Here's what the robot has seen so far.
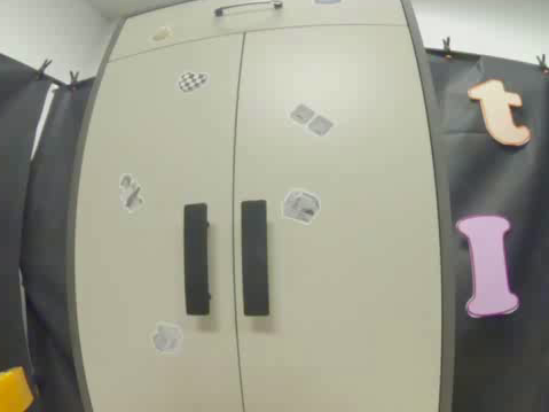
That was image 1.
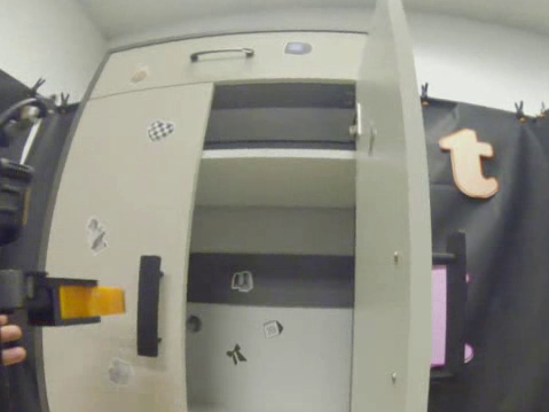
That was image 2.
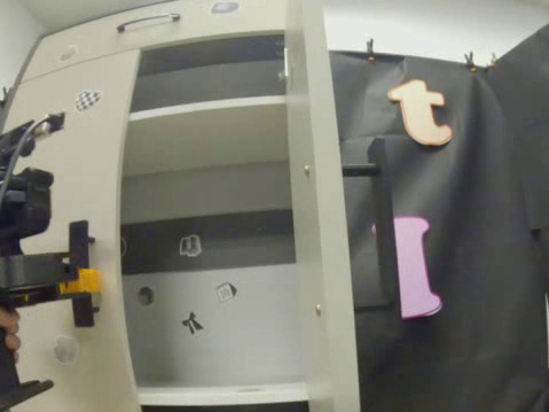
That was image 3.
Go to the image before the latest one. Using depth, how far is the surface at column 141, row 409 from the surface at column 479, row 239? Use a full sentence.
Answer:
The straight-line distance between the surface at column 141, row 409 and the surface at column 479, row 239 is 98 centimetres.
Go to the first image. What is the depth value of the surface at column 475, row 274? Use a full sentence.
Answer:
Measured from the camera, the surface at column 475, row 274 is 85 centimetres away.
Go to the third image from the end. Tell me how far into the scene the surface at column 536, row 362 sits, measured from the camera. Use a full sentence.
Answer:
Measured from the camera, the surface at column 536, row 362 is 75 centimetres away.
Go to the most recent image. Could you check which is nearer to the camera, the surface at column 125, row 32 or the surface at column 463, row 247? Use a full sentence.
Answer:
In the comparison between the surface at column 125, row 32 and the surface at column 463, row 247, the closer to the camera is the surface at column 125, row 32.
